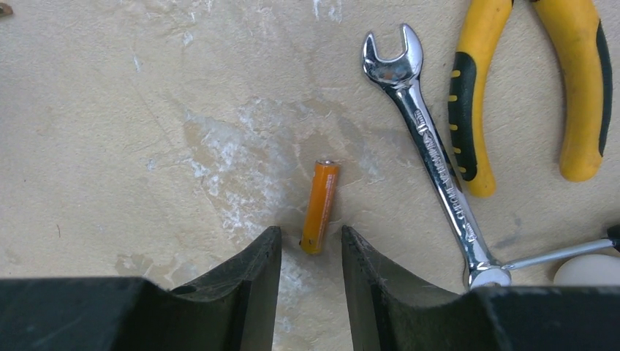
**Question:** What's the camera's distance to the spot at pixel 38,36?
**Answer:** approx. 5.3 inches

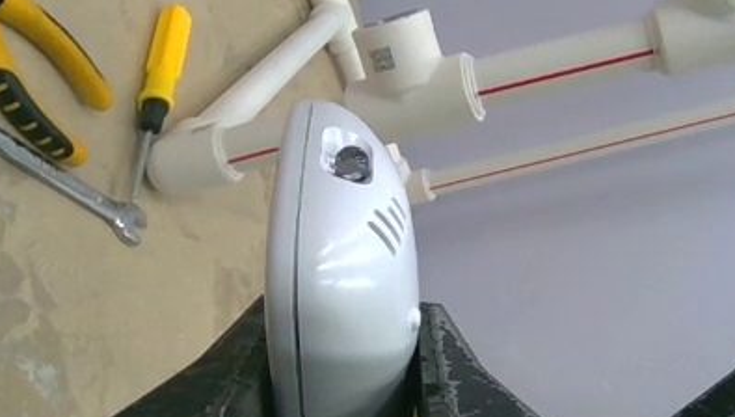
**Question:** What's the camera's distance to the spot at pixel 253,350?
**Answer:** approx. 4.5 inches

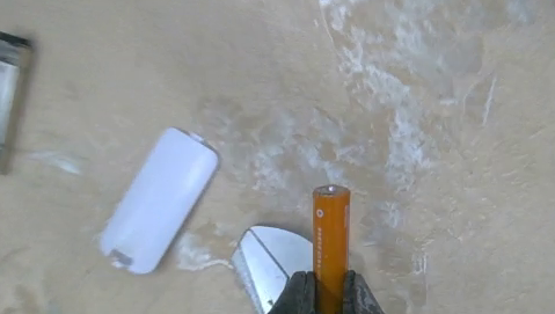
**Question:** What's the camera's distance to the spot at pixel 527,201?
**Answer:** approx. 7.6 inches

